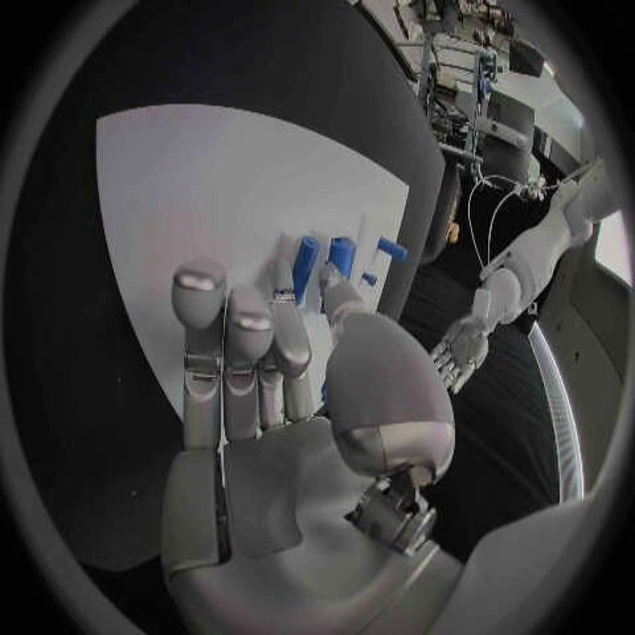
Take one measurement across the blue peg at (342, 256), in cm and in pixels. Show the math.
True size ~ 2.4 cm
Edge pixels: (328, 254), (354, 259)
Apparent size = sqrt((354 - 328)**2 + (259 - 254)**2) = 26 px
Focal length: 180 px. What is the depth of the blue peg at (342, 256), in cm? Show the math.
Distance = focal length * true size / apparent size = 180 * 2.4 / 26 = 16.6 cm
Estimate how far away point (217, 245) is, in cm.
10.4
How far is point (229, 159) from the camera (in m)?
0.085
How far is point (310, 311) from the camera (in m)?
0.206
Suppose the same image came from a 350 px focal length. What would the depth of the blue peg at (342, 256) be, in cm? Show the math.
Distance = focal length * true size / apparent size = 350 * 2.4 / 26 = 32.3 cm
